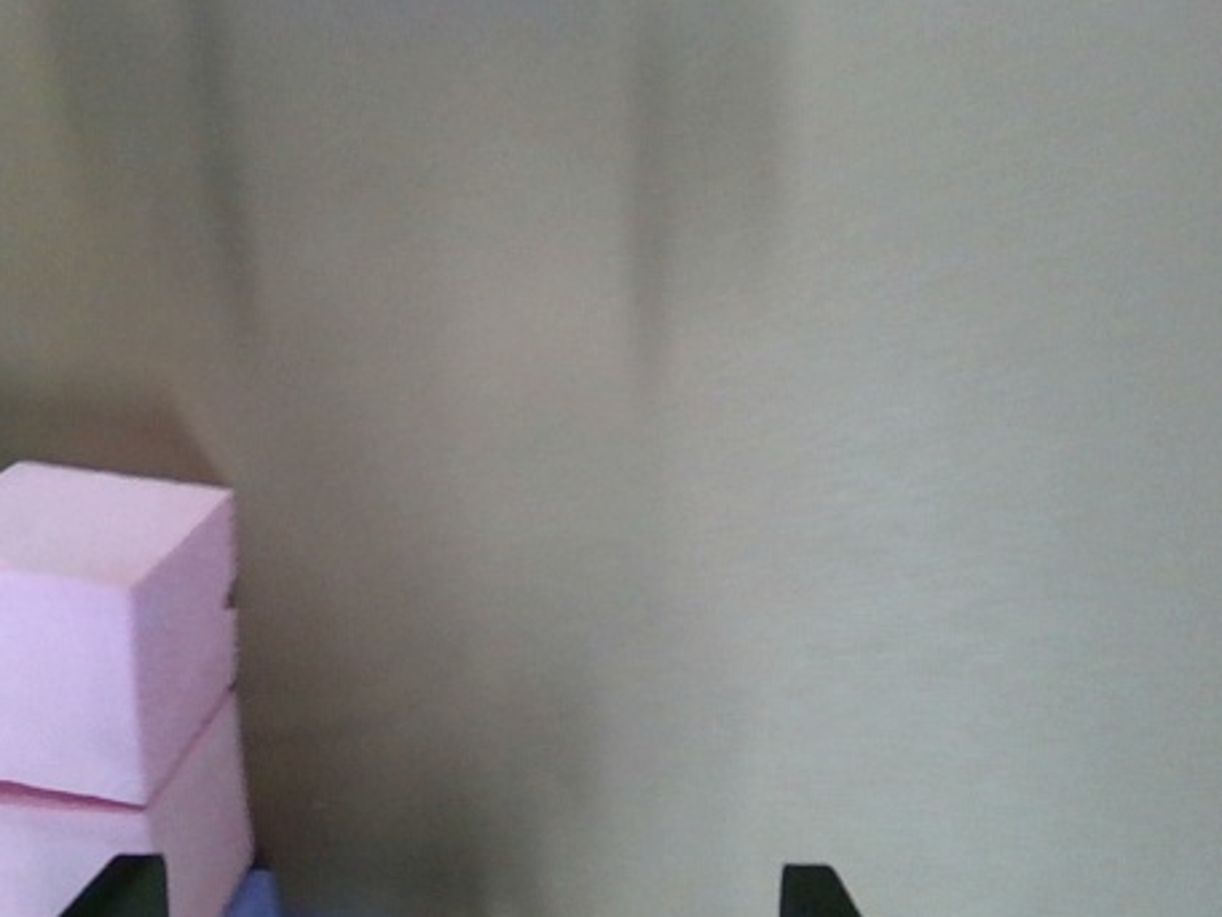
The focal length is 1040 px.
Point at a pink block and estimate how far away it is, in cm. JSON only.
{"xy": [60, 618], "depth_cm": 23.1}
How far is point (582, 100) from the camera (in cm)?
22.7
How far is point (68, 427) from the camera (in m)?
0.28
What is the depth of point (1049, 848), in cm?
28.3
